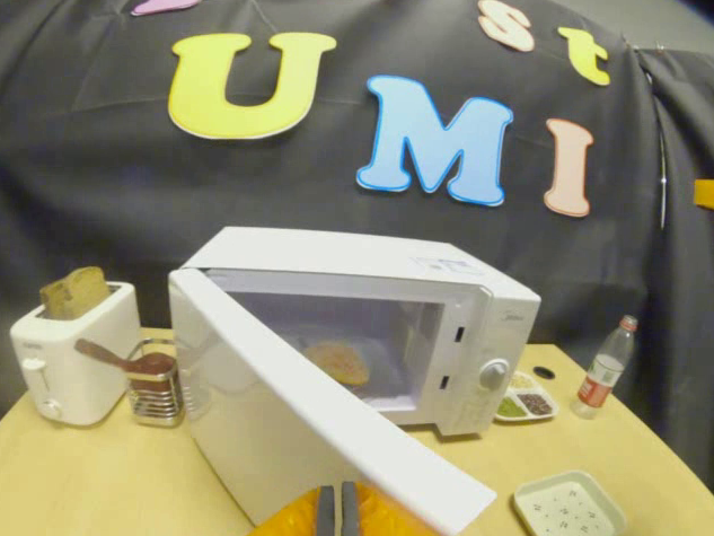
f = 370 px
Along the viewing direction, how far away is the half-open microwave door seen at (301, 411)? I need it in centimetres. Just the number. 15.4
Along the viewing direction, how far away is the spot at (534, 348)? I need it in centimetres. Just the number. 81.5
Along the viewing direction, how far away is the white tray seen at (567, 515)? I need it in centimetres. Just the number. 30.1
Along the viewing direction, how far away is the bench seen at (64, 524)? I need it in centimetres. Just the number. 19.3
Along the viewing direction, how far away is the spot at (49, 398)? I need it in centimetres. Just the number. 33.1
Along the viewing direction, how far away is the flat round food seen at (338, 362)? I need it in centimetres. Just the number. 52.6
